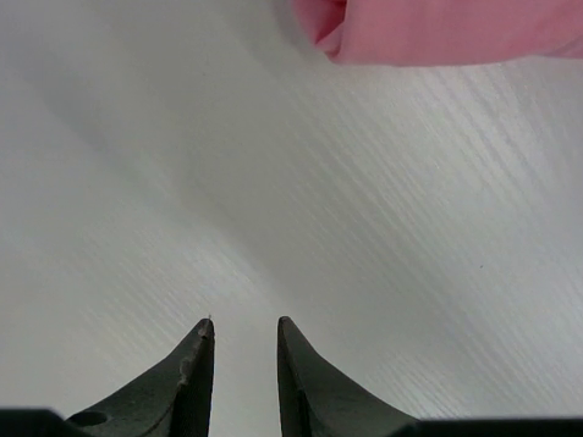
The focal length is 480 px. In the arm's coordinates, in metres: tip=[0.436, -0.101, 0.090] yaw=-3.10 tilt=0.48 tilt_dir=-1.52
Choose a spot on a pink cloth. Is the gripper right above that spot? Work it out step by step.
Pink cloth: pixel (395, 18)
Where the gripper would land: (243, 241)
Error right in the picture ≈ 0.053 m
Error up in the picture ≈ 0.090 m
Picture right, in the arm's axes = (cos(yaw), sin(yaw)) = (cos(-3.10), sin(-3.10)) = (-0.999, -0.042)
Picture up, in the arm's axes = (-sin(yaw), cos(yaw)) = (0.042, -0.999)
Move = error right × picture right + error up × picture up = 0.053 × (-0.999, -0.042) + 0.090 × (0.042, -0.999) = (-0.049, -0.092) m
New position = tip + move = (0.436, -0.101) + (-0.049, -0.092) = (0.387, -0.193) m
Distance to move = √((-0.049)² + (-0.092)²) = 0.104 m
Lined up (within 0.02 m)? 0.104 ≥ 0.02, so no
